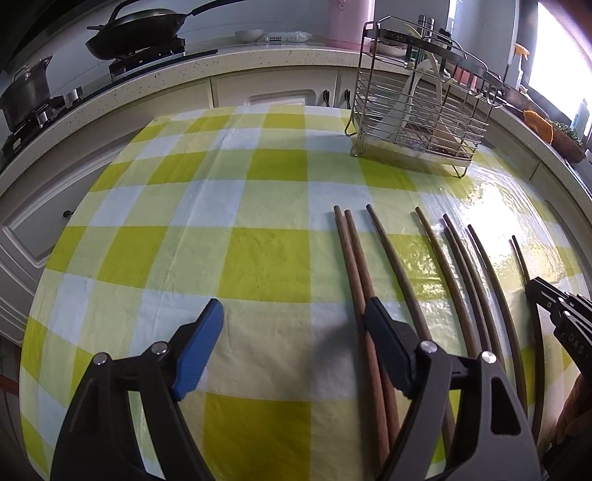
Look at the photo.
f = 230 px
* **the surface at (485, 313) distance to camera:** 12.2cm.
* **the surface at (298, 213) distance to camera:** 17.7cm.
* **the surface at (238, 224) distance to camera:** 16.9cm.
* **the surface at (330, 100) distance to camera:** 48.4cm.
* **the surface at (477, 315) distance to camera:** 12.2cm.
